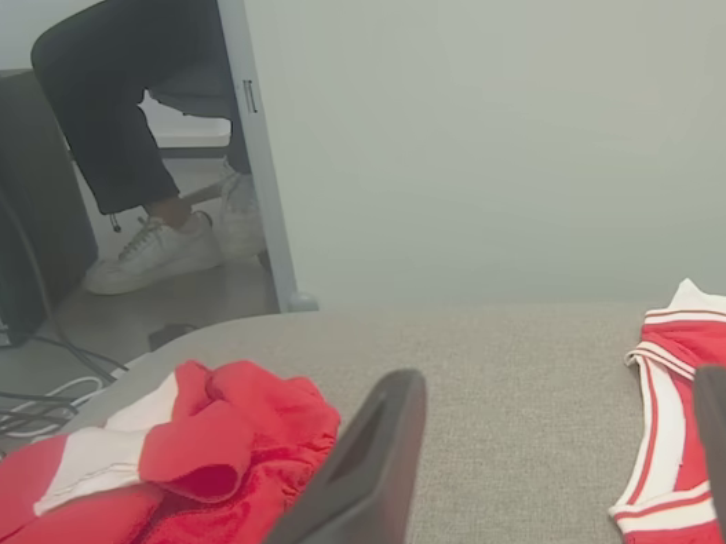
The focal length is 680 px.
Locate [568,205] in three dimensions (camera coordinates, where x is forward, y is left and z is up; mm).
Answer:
(813, -246, 84)

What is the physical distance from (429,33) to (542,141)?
17.0cm

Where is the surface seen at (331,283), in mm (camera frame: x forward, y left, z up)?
(944, 37, -16)

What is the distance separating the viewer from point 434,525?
0.31m

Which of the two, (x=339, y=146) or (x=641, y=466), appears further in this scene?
(x=339, y=146)

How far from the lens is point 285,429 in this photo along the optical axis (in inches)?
14.36

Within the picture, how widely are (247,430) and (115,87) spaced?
150.0 centimetres

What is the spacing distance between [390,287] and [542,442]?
580mm

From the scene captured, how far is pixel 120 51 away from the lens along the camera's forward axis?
5.481ft

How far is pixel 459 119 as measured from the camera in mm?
812

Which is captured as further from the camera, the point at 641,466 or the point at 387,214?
the point at 387,214

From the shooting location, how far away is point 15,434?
1232 millimetres

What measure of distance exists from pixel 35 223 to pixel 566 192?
124.7 cm

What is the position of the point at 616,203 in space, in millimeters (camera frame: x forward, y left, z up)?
(794, -302, 88)

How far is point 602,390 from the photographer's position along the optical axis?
0.38 m

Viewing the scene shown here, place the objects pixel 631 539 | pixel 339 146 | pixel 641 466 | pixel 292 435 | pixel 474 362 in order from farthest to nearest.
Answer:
pixel 339 146
pixel 474 362
pixel 292 435
pixel 641 466
pixel 631 539

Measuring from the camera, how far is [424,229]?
87.8 cm

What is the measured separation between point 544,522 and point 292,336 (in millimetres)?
297

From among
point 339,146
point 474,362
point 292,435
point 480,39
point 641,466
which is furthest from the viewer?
point 339,146

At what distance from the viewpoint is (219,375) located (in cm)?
41.1

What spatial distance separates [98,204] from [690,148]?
136.9cm

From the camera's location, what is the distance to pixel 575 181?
2.621 feet

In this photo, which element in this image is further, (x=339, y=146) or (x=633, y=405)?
(x=339, y=146)
